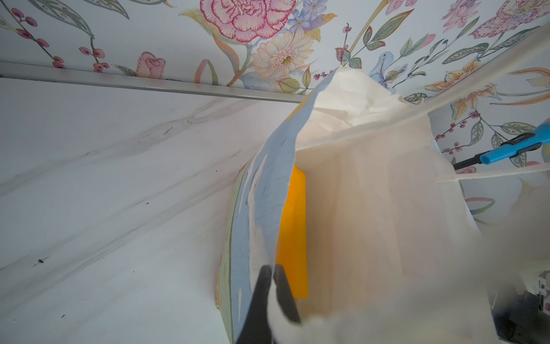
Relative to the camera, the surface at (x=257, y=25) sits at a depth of 14.1in.
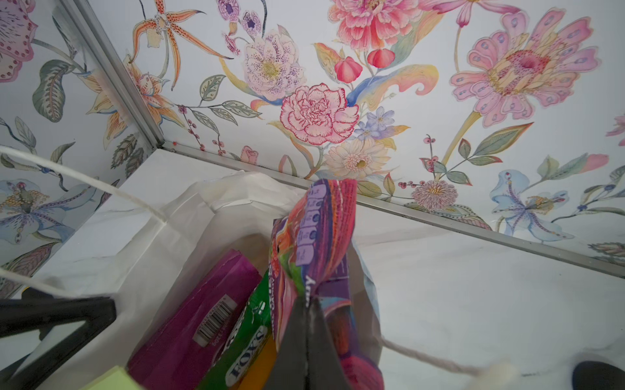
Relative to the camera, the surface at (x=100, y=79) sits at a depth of 18.3in.
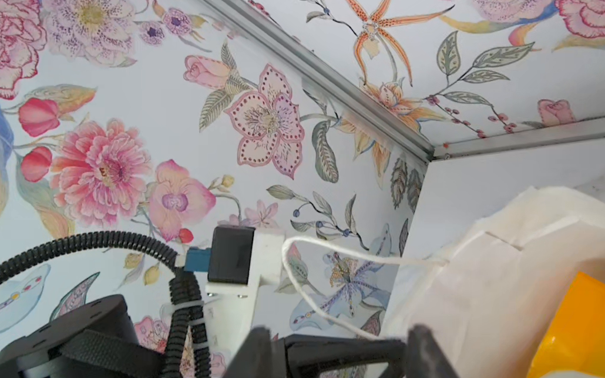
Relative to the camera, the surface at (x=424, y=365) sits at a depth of 3.2in.
